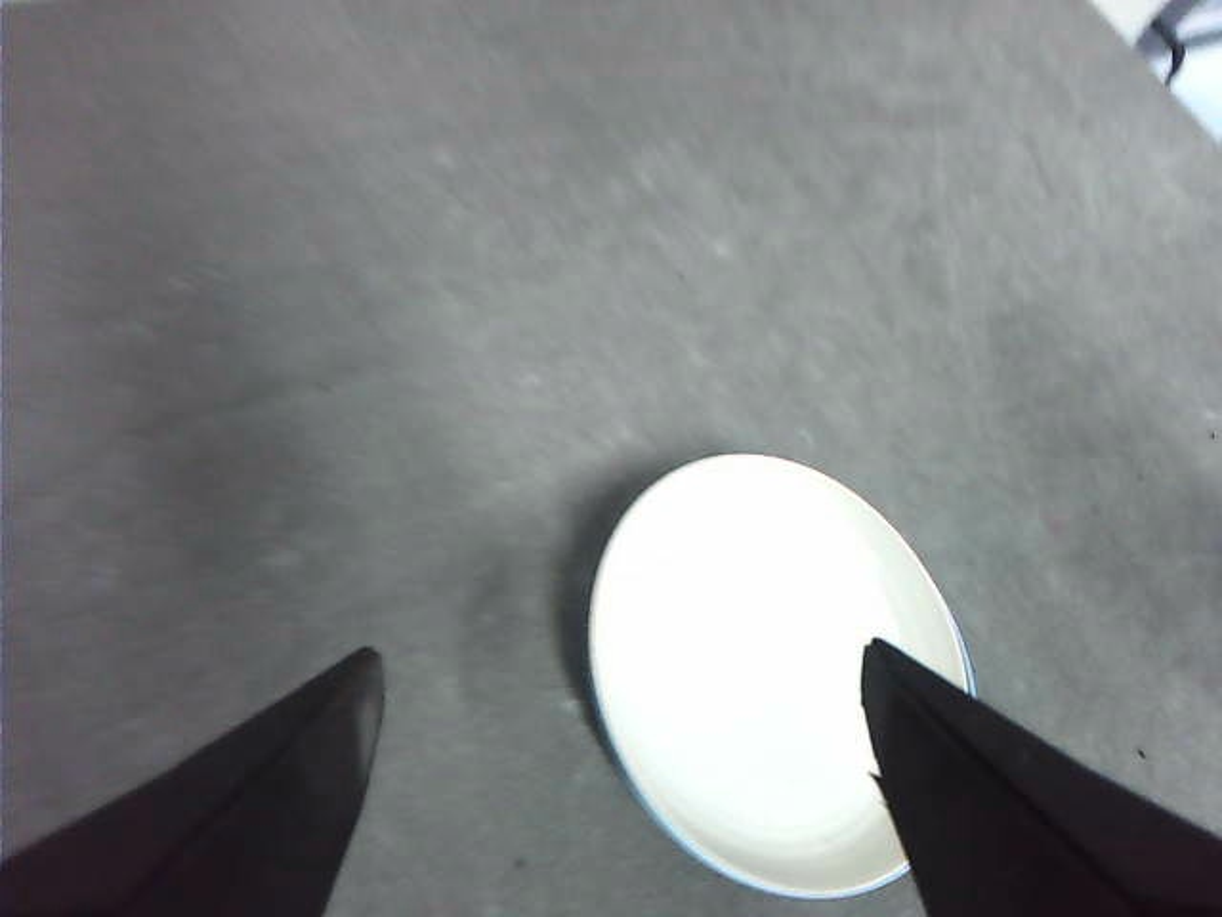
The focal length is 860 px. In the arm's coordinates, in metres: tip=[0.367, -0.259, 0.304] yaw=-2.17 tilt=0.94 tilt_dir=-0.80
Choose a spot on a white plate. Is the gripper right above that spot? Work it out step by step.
White plate: pixel (774, 669)
Where the gripper would land: (453, 888)
Error right in the picture ≈ 0.149 m
Error up in the picture ≈ 0.102 m
Picture right, in the arm's axes = (cos(yaw), sin(yaw)) = (cos(-2.17), sin(-2.17)) = (-0.564, -0.826)
Picture up, in the arm's axes = (-sin(yaw), cos(yaw)) = (0.826, -0.564)
Move = error right × picture right + error up × picture up = 0.149 × (-0.564, -0.826) + 0.102 × (0.826, -0.564) = (0.000, -0.181) m
Goal = tip + move = (0.367, -0.259) + (0.000, -0.181) = (0.367, -0.440) m
Distance to move = √(0.000² + (-0.181)²) = 0.181 m
Lined up (within 0.02 m)? 0.181 ≥ 0.02, so no
